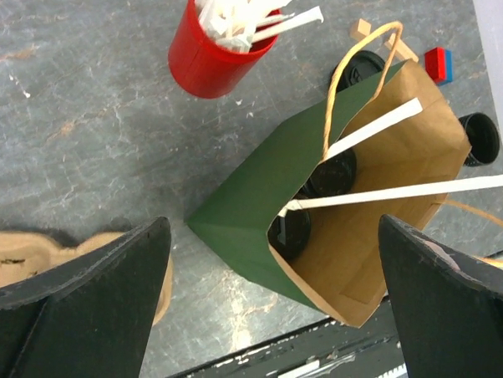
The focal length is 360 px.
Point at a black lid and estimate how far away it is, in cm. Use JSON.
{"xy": [366, 64], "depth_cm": 58.8}
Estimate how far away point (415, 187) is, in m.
0.302
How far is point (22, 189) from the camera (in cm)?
41.7
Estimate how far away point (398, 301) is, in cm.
12.2
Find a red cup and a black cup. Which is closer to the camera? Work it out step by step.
Red cup: at (208, 68), depth: about 42.5 cm
Black cup: at (479, 126), depth: about 61.1 cm
Comparison: 42.5 < 61.1
Answer: red cup
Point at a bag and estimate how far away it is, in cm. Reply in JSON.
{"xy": [413, 152], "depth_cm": 40.6}
